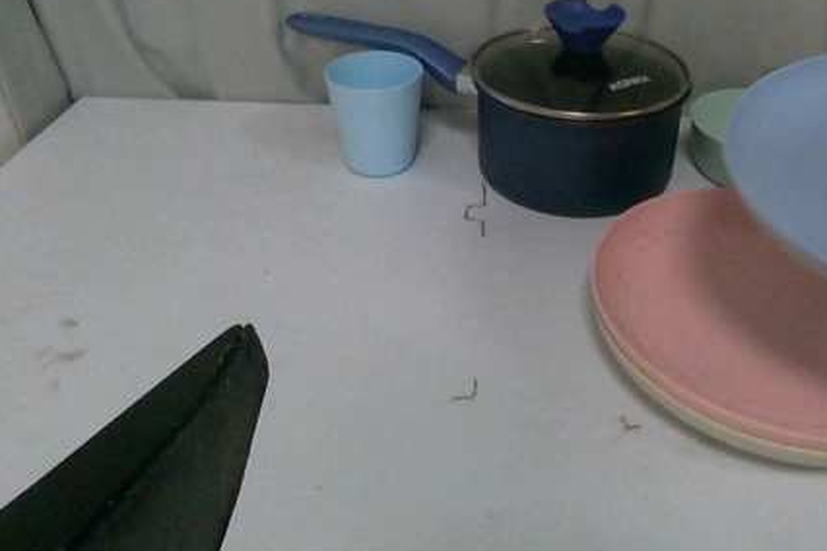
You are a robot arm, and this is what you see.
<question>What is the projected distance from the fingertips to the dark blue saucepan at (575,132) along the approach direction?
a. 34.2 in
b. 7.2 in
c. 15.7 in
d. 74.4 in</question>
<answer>c.</answer>
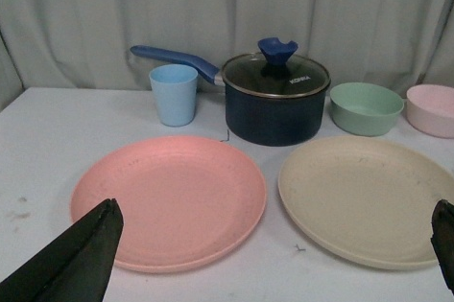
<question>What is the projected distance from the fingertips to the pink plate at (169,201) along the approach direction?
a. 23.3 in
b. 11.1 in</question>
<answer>b.</answer>
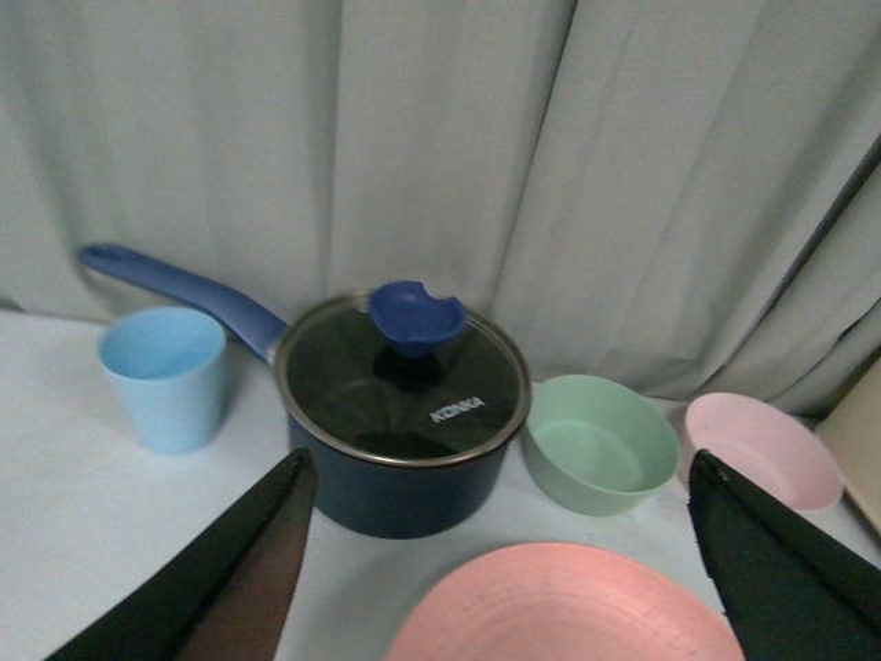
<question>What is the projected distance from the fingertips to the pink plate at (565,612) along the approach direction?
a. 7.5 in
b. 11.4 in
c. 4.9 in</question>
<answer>c.</answer>
